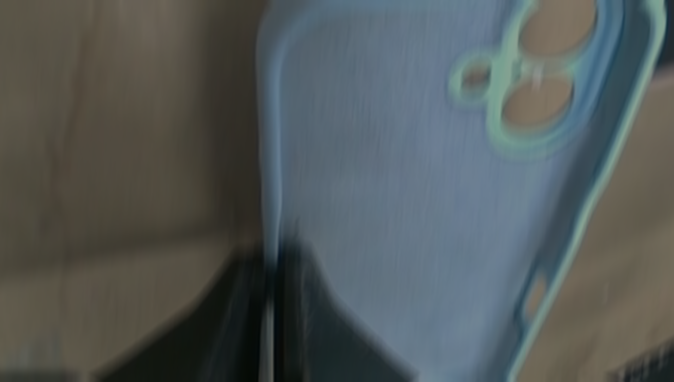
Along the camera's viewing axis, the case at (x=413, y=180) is 14.9 centimetres out.
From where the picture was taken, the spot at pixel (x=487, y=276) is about 17.7 centimetres away.
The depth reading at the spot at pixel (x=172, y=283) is 15.7 centimetres.
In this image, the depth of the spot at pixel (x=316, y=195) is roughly 14.3 centimetres.
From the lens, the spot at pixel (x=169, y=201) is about 14.1 centimetres away.
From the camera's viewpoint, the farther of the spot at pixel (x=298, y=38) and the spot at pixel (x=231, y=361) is the spot at pixel (x=298, y=38).
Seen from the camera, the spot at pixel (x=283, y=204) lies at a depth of 14.2 centimetres.
